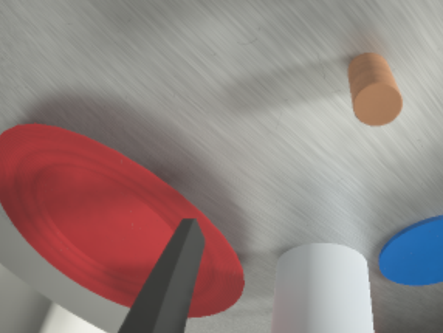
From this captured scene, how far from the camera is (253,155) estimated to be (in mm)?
194

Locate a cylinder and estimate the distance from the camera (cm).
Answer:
[373, 90], 11.5 cm

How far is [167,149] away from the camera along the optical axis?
0.684ft

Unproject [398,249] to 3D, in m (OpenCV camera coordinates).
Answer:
(0.128, 0.066, 0.218)

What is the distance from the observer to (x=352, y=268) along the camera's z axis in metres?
0.219

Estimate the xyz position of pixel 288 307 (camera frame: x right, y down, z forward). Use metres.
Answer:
(0.040, 0.096, 0.209)

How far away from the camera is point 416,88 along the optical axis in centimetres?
14.1

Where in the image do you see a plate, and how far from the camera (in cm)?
[102,216], 27.2 cm

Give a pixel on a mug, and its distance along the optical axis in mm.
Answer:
(321, 322), 188 mm

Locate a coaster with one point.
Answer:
(426,251)

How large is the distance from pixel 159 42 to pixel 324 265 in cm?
17.7

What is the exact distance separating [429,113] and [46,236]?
14.19 inches

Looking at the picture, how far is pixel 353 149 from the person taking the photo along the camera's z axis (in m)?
0.174

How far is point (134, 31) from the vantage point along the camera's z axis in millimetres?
162

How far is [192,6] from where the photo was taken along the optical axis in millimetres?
146

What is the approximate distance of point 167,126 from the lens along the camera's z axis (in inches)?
7.73
